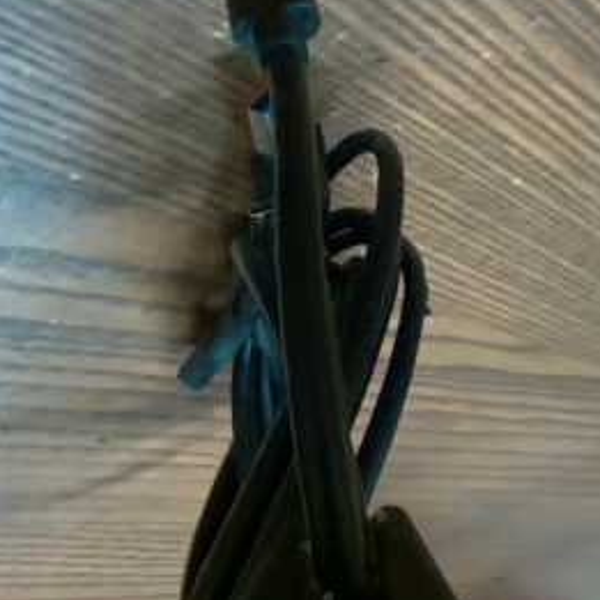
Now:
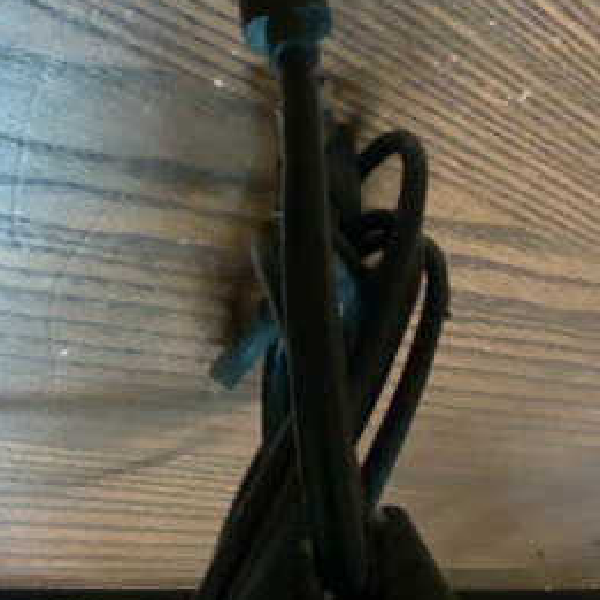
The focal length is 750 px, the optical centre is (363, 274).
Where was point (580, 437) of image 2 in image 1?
[469, 481]
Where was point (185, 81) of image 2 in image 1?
[43, 179]
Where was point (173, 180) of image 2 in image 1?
[36, 266]
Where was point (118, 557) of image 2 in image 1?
out of view
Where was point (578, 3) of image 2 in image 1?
[415, 95]
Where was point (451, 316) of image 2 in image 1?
hidden
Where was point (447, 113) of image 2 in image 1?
hidden
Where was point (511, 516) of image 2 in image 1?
hidden
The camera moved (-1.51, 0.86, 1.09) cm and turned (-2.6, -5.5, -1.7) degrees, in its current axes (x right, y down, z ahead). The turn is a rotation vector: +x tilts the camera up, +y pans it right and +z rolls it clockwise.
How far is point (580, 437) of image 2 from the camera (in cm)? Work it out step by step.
Same point in image 1: (469, 481)
Lens distortion: small
With the camera's turn undone = (469, 481) rotated by (2.6, 5.5, 1.7) degrees = (536, 452)
Disparity in x = 536 - 580 = -44 px
Pixels from centre = 536 - 363 = 173 px
Depth = (focal length · move right - pixels from centre · move ahead) / disparity = (750 · (-1.51) - 173 · 1.09) / (-44) = (-1132.5 - 188.57) / (-44) = -1321.07 / (-44) = 30.0 cm
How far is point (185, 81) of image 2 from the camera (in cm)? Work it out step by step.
Same point in image 1: (43, 179)
Lens distortion: small
With the camera's turn undone = (43, 179) rotated by (2.6, 5.5, 1.7) degrees = (126, 140)
Disparity in x = 126 - 185 = -59 px
Pixels from centre = 126 - 363 = -237 px
Depth = (focal length · move right - pixels from centre · move ahead) / disparity = (750 · (-1.51) - (-237) · 1.09) / (-59) = (-1132.5 - (-258.33)) / (-59) = -874.17 / (-59) = 14.8 cm
